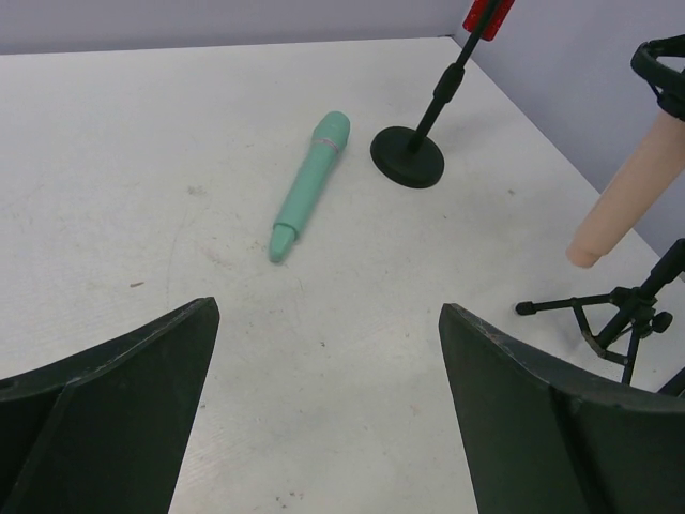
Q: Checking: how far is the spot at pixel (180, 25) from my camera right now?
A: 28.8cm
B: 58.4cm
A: B: 58.4cm
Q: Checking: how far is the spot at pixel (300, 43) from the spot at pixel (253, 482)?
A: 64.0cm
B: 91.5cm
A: A: 64.0cm
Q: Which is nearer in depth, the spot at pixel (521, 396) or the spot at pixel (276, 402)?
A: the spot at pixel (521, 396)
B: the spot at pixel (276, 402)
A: A: the spot at pixel (521, 396)
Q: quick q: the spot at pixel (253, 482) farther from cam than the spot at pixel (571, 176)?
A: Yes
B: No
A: B: No
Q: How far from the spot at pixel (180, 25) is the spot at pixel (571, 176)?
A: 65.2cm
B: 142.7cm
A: A: 65.2cm
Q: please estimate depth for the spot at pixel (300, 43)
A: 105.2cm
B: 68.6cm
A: B: 68.6cm
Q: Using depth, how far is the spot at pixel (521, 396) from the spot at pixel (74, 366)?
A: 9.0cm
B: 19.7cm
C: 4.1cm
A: A: 9.0cm
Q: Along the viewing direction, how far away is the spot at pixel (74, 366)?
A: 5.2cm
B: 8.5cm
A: B: 8.5cm
